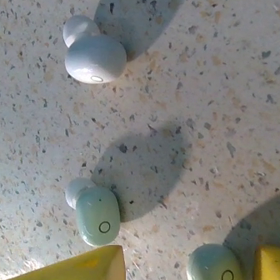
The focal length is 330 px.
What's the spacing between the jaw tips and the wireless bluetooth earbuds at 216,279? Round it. 1 centimeter
